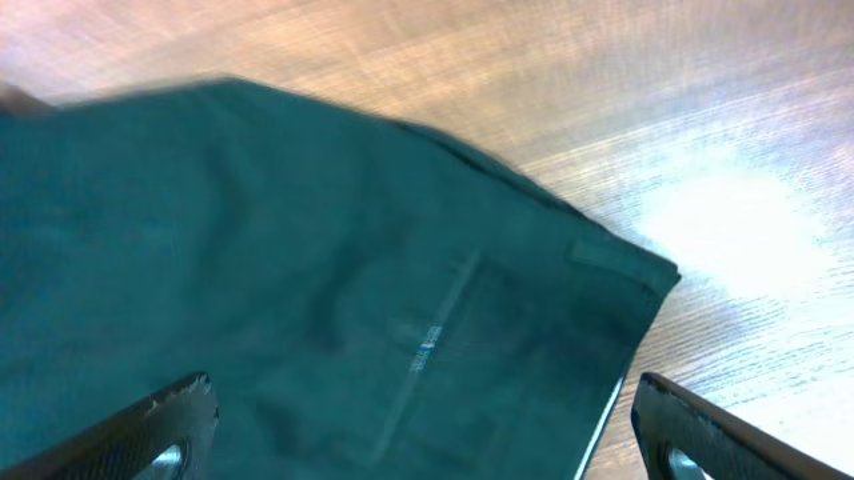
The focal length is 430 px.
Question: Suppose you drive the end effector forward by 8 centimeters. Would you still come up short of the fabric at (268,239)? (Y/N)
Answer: Y

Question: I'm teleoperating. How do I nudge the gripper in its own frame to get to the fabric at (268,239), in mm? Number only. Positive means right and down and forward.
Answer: (-88, 33, 146)

